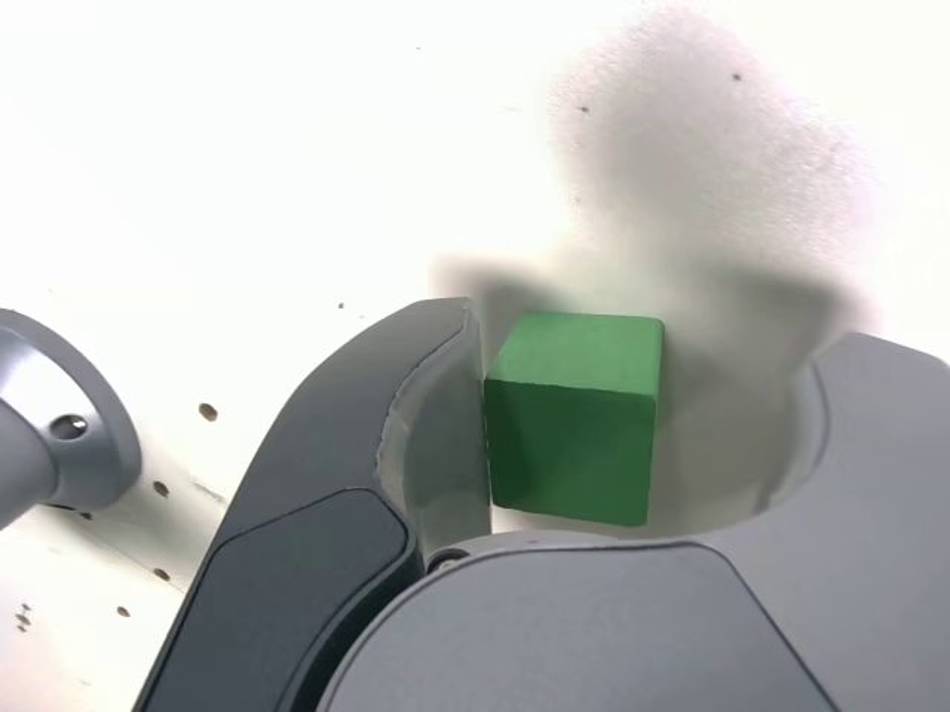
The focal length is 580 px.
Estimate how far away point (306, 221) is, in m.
0.178
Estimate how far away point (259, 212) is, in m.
0.182
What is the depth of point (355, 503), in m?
0.074
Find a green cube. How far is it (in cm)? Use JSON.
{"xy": [576, 424], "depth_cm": 13.3}
